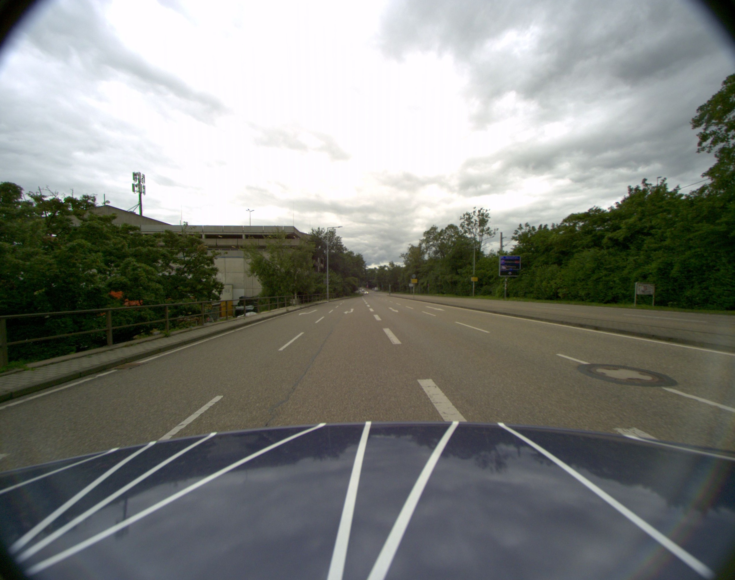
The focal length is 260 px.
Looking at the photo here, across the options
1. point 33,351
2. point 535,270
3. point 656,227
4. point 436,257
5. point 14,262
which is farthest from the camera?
point 436,257

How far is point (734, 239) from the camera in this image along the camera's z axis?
1202cm

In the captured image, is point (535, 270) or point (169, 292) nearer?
point (169, 292)

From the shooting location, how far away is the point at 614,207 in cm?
2454

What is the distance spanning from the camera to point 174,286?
1164 cm

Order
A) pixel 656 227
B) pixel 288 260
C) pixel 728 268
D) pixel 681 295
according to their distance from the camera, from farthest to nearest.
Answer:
pixel 288 260
pixel 656 227
pixel 681 295
pixel 728 268

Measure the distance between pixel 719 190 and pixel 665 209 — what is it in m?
5.63

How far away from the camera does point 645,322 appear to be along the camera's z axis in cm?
1018

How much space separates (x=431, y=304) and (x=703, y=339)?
18.5 metres

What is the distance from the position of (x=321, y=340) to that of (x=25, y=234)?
322 inches

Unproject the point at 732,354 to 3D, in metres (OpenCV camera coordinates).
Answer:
(7.60, 1.28, 5.40)

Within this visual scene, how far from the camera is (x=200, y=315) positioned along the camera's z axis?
37.2 ft

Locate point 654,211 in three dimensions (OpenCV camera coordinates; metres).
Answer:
(21.37, -6.09, 19.30)

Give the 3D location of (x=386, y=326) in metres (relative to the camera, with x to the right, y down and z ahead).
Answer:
(0.77, 1.48, 11.19)

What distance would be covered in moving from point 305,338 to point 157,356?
4179mm

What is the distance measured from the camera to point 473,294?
40.3m

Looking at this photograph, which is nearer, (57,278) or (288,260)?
(57,278)

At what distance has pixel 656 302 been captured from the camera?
622 inches

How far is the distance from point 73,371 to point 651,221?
29.5m

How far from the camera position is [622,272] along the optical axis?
17716 millimetres

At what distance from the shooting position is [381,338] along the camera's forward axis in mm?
8757

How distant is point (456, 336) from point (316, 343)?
15.4 ft

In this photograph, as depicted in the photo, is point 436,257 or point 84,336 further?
point 436,257
